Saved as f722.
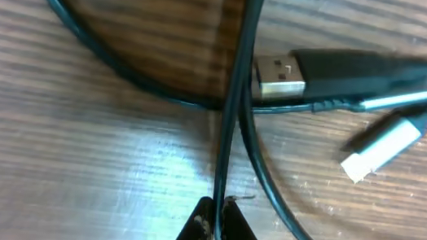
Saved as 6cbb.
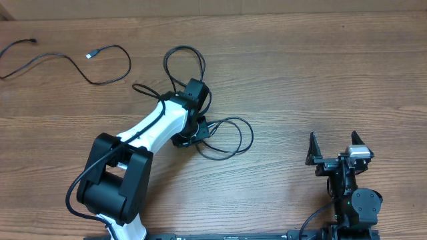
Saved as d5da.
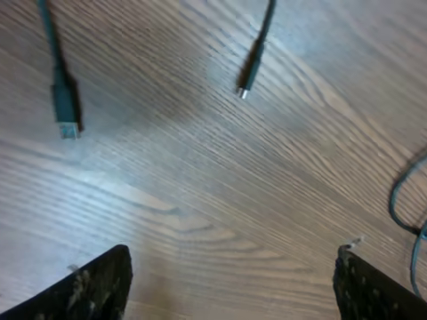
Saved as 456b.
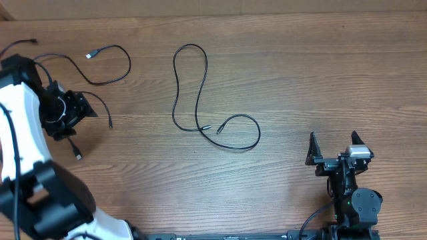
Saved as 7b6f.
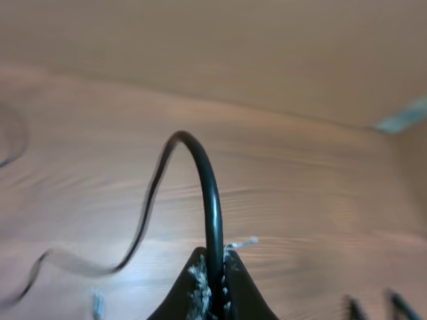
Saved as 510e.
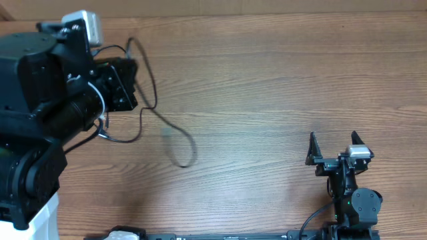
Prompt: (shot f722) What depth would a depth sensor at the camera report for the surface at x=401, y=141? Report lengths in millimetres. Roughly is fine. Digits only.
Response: 93

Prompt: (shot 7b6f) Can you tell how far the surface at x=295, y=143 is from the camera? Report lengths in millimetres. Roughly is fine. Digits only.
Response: 859

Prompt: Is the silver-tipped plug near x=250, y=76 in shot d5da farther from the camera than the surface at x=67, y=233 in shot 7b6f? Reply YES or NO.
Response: NO

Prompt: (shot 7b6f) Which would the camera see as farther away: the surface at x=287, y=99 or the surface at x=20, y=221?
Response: surface at x=287, y=99

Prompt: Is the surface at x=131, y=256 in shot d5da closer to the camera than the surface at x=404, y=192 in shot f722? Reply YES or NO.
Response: NO

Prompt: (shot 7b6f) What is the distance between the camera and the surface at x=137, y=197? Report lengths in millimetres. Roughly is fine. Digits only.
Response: 589

